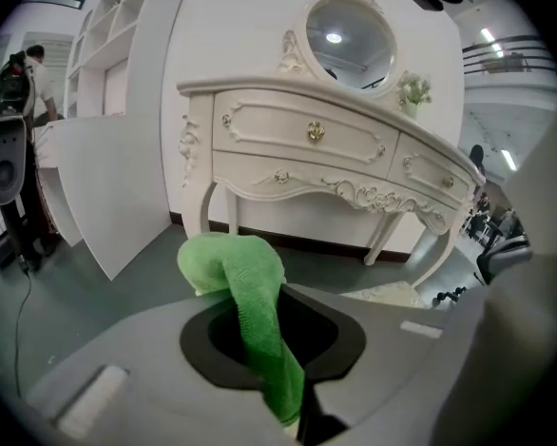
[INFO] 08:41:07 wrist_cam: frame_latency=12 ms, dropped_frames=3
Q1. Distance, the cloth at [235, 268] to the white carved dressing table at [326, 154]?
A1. 10.8 inches.

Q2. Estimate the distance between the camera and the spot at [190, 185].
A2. 12.1 inches.

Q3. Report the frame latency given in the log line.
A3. The frame latency is 12 ms.

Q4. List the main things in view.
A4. In view are a green cloth in a gripper, a white carved dressing table, a mirror, a small plant, white shelves and a person at the left.

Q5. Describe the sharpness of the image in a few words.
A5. Slightly soft and blurry

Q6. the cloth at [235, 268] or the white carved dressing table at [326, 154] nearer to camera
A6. The cloth.

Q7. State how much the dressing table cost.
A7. I can't tell the dressing table's price from a photo.

